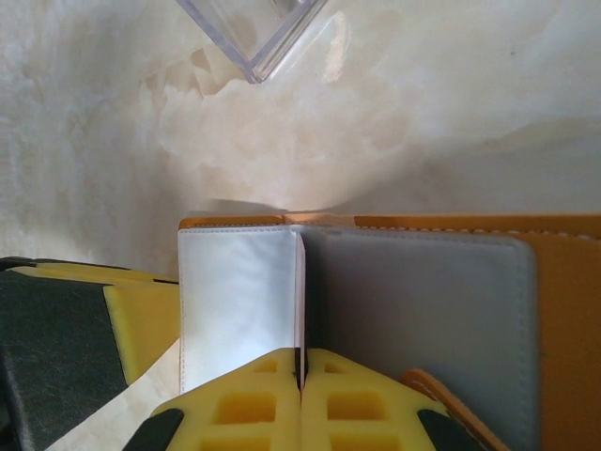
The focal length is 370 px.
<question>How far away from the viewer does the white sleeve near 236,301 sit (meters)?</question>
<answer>0.146 m</answer>
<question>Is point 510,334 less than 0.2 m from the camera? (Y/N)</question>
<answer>Y</answer>
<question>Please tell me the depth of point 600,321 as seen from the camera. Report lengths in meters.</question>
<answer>0.068 m</answer>
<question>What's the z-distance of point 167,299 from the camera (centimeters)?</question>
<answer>14.2 cm</answer>
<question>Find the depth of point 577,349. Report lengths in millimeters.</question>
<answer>71 mm</answer>
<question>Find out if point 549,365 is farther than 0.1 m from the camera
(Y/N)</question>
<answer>N</answer>
